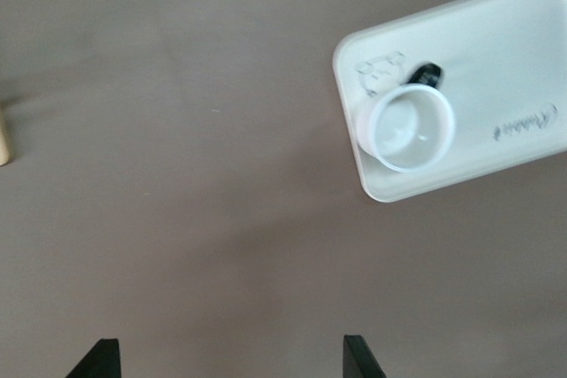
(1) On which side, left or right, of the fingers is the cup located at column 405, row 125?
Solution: right
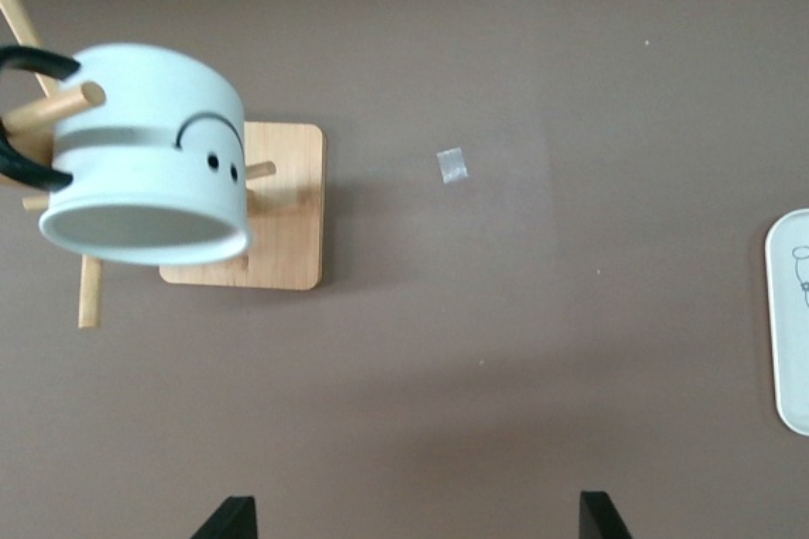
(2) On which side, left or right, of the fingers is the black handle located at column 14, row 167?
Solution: left
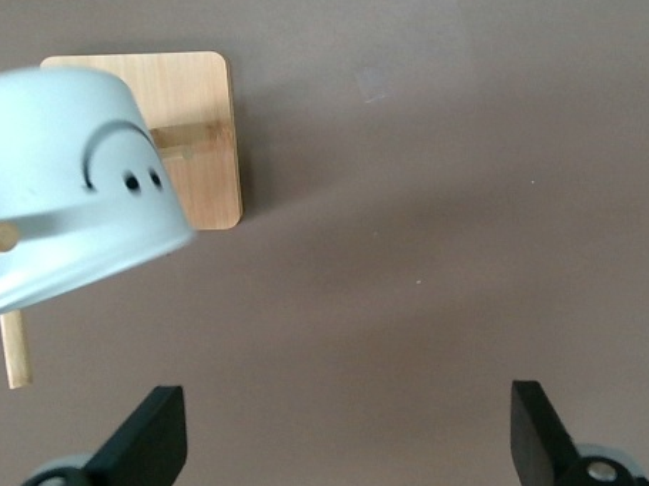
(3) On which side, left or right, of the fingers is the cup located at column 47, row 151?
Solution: left
